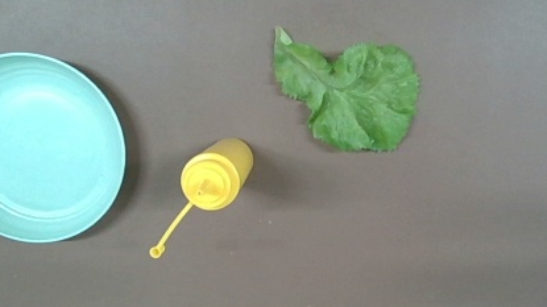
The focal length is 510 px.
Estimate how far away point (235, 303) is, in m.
0.585
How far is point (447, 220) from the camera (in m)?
0.565
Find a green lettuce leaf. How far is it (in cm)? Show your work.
Pixel: (361, 98)
Edges: (279, 84), (416, 105)
Size in the image = √((416 - 279)² + (105 - 84)²) = 139 px
Actual size ≈ 14.5 cm
Distance = focal length × actual size / size in the image = 510 × 14.5 / 139 = 53.2 cm
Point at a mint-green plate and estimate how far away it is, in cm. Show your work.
Pixel: (27, 137)
Edges: (28, 54), (28, 241)
Size in the image = 241 - 54 = 187 px
Actual size ≈ 19.7 cm
Distance = focal length × actual size / size in the image = 510 × 19.7 / 187 = 53.7 cm
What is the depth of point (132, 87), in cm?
53.8
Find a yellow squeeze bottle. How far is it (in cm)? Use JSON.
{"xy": [215, 174], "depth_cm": 40.2}
